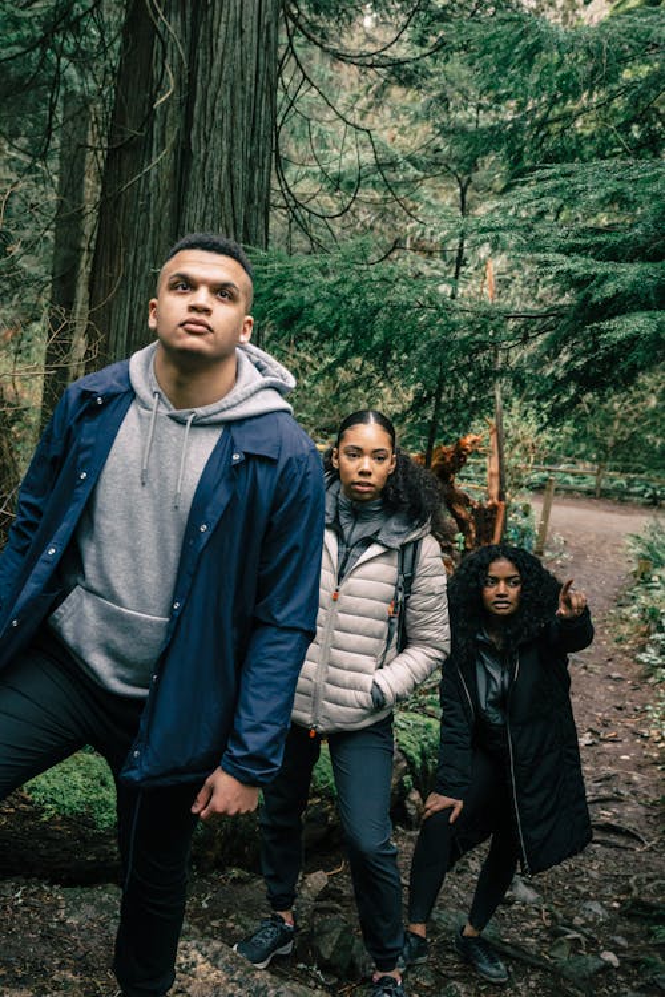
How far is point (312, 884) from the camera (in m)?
4.449
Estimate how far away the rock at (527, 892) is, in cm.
493.0
